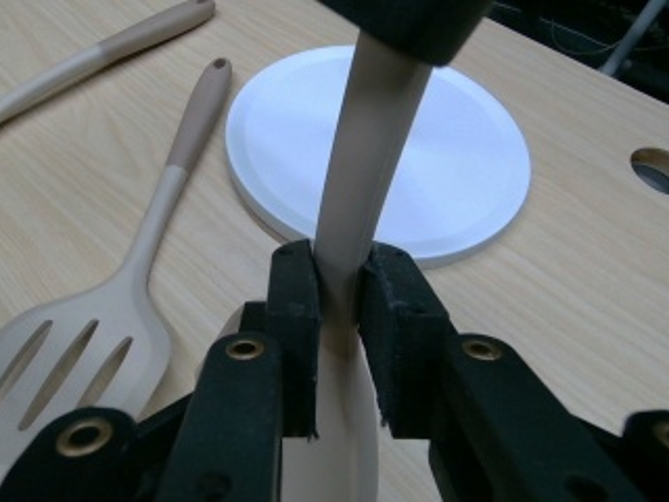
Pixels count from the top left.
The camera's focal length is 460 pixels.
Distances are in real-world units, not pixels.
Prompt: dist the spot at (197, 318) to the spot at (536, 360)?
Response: In the real scene, the spot at (197, 318) and the spot at (536, 360) are separated by 18.2 centimeters, point to point.

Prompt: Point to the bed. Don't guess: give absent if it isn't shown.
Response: absent

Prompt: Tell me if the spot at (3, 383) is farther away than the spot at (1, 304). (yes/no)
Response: No

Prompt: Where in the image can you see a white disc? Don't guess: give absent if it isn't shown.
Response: (465, 157)

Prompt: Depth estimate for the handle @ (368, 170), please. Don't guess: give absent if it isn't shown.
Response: Measured from the camera, the handle @ (368, 170) is 7.3 centimeters away.

